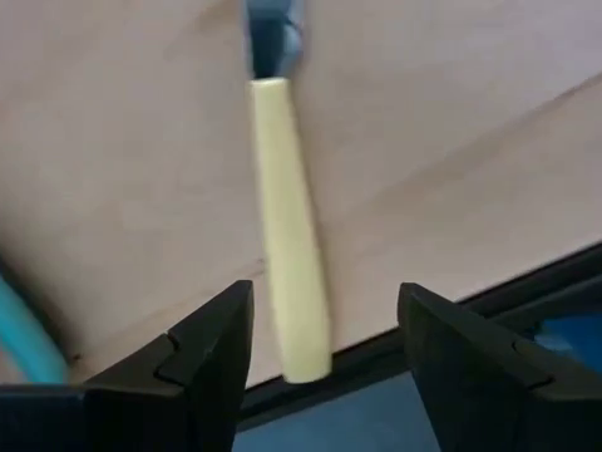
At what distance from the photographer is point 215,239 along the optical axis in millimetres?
144

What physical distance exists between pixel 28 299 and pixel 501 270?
185mm

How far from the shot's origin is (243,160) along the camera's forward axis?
0.427 ft

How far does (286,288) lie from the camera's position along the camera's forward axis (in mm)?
133

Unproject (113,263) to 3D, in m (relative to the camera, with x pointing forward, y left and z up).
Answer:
(0.152, 0.072, -0.014)

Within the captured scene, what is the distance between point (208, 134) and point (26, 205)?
3.00 inches

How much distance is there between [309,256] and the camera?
0.13m

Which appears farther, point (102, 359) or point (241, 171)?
point (102, 359)

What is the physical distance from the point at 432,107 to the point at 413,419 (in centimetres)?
13.3

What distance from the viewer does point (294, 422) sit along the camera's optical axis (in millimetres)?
185

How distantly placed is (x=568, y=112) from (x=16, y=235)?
0.19 m

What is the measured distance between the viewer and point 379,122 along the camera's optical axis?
0.12 meters

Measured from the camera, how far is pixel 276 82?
115 mm

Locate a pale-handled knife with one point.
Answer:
(290,226)

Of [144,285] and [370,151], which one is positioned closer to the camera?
[370,151]

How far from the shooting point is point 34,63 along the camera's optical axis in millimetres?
121

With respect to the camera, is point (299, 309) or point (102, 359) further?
point (102, 359)

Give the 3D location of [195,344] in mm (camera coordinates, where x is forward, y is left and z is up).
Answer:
(68, 18, -20)
